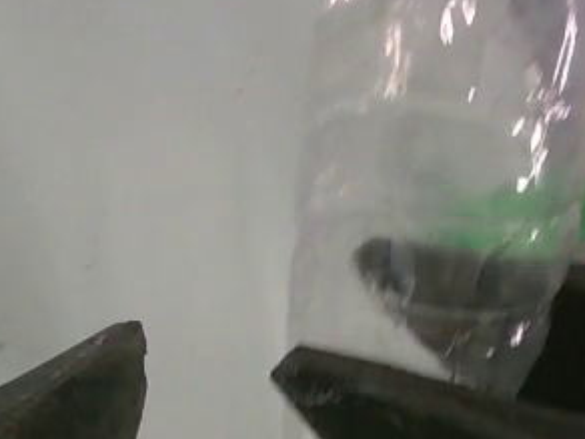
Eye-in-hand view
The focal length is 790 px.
Q1. How far apart, point to point, are the spot at pixel [15, 147] and the spot at pixel [203, 395], in m?
A1. 0.155m

Q2. is the spot at pixel [283, 23] further away than 0.22m from cam
A2. yes

Q3. How far back from the lens is the spot at pixel [203, 395], in m?
A3. 0.417m

